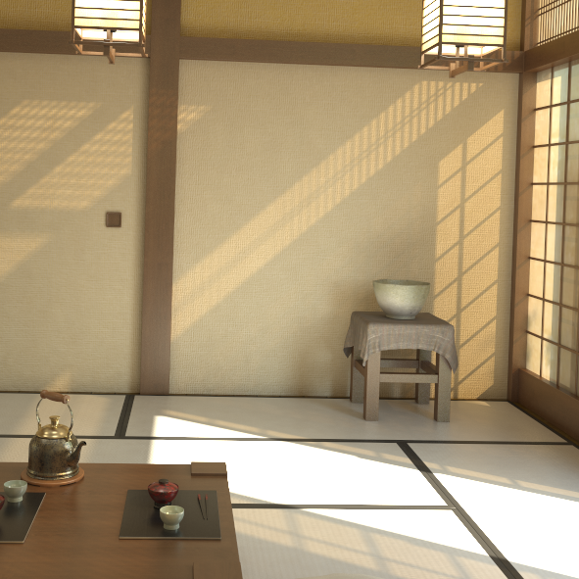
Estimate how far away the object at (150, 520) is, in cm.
274.5
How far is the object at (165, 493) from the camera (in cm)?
279.1
